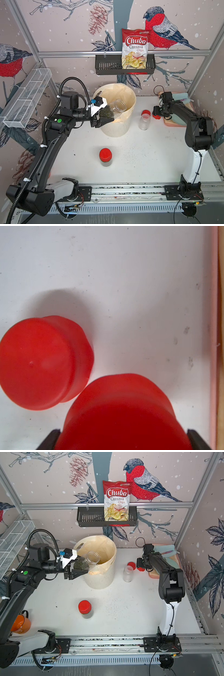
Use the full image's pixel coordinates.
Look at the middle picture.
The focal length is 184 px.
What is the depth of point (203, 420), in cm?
14.4
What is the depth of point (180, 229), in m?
0.148
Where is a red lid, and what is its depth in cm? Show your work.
Location: (122, 444)
Opposite edges: (59, 436), (187, 436)
Span in pixels = 187 - 59 = 128 px
Physical span ≈ 5.3 cm
Distance = focal length × physical span / span in pixels = 184 × 5.3 / 128 = 7.6 cm
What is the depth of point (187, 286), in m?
0.146
